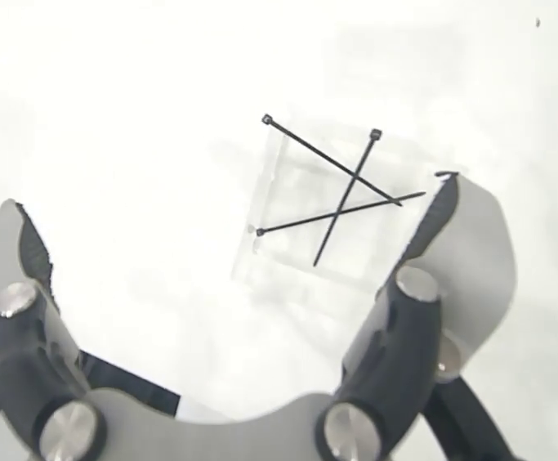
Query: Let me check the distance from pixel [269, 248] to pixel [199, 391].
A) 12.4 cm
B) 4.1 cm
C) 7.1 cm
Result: A) 12.4 cm
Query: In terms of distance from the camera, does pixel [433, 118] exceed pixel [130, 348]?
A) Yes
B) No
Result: B) No
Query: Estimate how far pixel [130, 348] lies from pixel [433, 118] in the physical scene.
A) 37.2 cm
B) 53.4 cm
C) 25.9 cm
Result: C) 25.9 cm
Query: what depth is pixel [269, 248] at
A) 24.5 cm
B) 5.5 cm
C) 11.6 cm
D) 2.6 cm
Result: A) 24.5 cm
